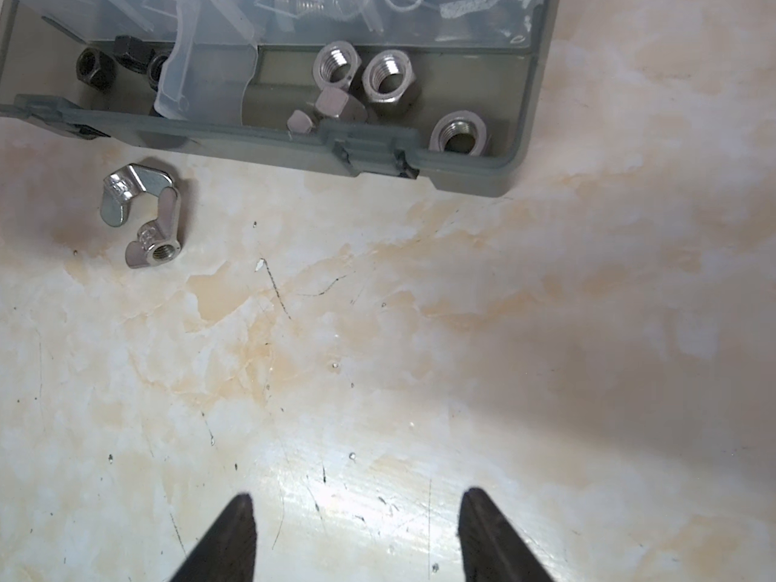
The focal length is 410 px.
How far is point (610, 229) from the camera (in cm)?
16.3
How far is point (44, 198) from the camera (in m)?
0.285
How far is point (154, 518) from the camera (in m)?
0.229
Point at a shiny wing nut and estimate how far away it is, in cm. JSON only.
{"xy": [338, 105], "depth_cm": 18.0}
